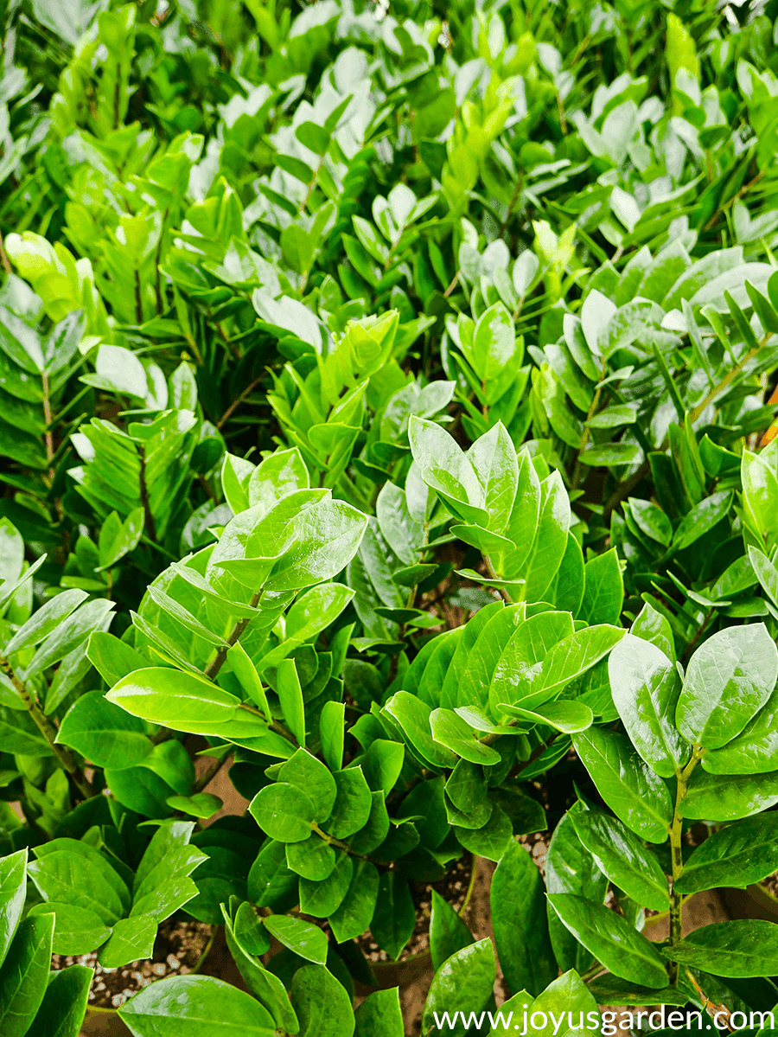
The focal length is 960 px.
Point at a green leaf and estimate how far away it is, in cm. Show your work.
Pixel: (521, 922)
Edge pixels: (511, 840), (531, 993)
Size in the image = √((531 - 511)² + (993 - 840)²) = 154 px
Physical size ≈ 8.2 cm
Distance from the camera = focal length · physical size / size in the image = 960 · 8.2 / 154 = 51.1 cm
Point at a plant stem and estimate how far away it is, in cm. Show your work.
Pixel: (679, 858)
Edge pixels: (672, 984), (695, 745)
Size in the image = √((695 - 672)² + (984 - 745)²) = 240 px
Physical size ≈ 12.4 cm
Distance from the camera = focal length · physical size / size in the image = 960 · 12.4 / 240 = 49.6 cm
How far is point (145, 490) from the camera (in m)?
0.63
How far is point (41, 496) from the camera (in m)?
0.71
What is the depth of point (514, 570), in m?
0.53
